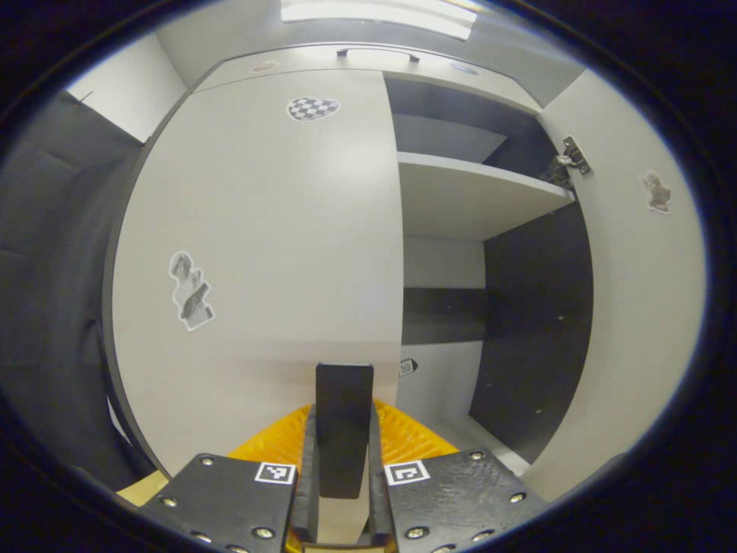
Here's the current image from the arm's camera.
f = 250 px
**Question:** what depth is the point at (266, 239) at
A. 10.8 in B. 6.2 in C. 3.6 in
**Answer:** B

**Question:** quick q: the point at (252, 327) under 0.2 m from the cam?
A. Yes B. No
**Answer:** A

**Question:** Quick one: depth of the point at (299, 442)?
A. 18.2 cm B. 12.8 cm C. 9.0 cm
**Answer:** C

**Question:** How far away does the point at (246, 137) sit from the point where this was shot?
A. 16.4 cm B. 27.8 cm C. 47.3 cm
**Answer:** A

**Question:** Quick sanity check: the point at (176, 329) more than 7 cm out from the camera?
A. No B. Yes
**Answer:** B

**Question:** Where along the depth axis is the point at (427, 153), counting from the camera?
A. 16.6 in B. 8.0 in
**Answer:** A

